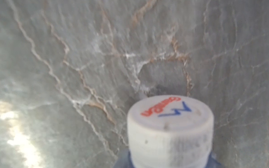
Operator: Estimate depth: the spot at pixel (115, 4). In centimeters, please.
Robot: About 7 cm from the camera.
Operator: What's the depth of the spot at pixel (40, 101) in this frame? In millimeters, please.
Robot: 79 mm.
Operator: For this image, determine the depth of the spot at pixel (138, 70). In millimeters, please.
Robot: The spot at pixel (138, 70) sits about 79 mm away.
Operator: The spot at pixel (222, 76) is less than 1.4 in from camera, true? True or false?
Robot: false
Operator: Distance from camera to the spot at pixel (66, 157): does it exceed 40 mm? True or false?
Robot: true
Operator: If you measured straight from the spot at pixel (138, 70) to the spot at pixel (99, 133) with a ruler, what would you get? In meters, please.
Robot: ~0.04 m
